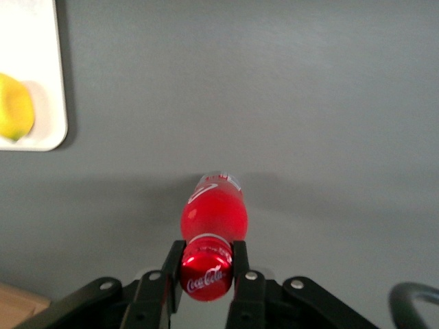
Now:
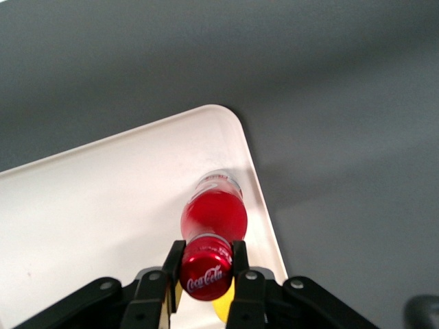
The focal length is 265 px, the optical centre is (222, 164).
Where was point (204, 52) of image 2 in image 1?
out of view
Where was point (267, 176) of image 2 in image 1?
[71, 21]
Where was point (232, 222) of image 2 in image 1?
moved
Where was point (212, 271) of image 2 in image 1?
moved
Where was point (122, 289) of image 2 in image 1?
on the gripper
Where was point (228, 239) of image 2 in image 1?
moved
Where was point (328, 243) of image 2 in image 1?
[110, 100]
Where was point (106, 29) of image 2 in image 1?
out of view
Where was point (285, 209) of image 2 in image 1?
[80, 56]
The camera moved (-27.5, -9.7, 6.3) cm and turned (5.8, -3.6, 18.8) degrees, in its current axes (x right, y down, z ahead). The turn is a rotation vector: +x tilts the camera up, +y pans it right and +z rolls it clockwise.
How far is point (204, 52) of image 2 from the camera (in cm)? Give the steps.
Same point in image 1: out of view, so can't triangulate
Depth by eye ≈ 29.5 cm
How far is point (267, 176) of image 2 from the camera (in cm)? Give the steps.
Same point in image 1: (71, 21)
Lens distortion: small
With the camera's turn undone = (71, 21) rotated by (-5.8, 3.6, -18.8) degrees = (67, 106)
Shift in x = 67 − 267 = -200 px
Pixels from centre = 67 − 222 = -155 px
Depth = (focal length × move right − pixels from centre × move ahead) ÷ shift = (265 × (-27.5) − (-155) × 6.3) ÷ (-200) = (-7287.5 − (-976.5)) ÷ (-200) = -6311 ÷ (-200) = 31.6 cm
